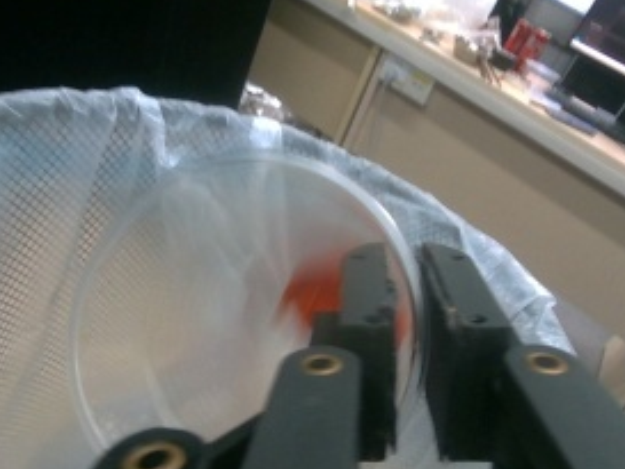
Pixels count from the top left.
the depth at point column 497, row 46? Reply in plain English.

The camera sees point column 497, row 46 at a depth of 142.0 cm.

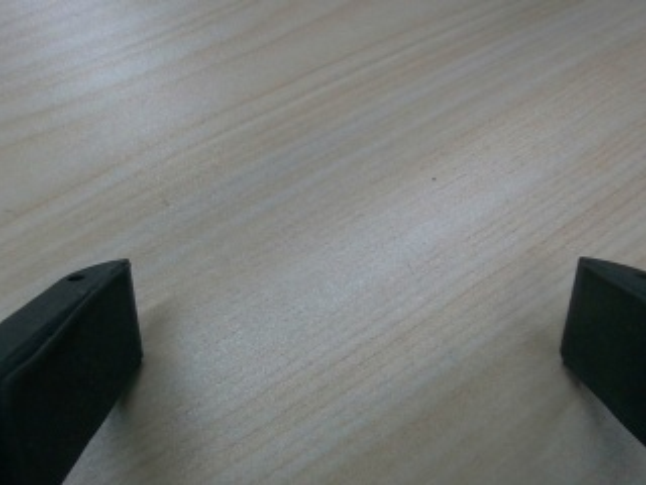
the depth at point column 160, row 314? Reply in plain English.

The camera sees point column 160, row 314 at a depth of 8.1 cm.

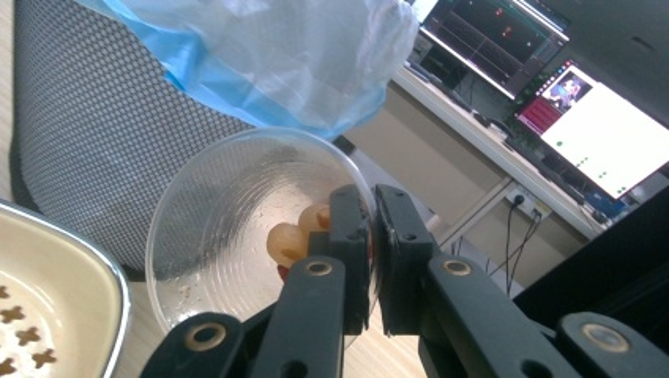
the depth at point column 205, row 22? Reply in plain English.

The camera sees point column 205, row 22 at a depth of 13.9 cm.

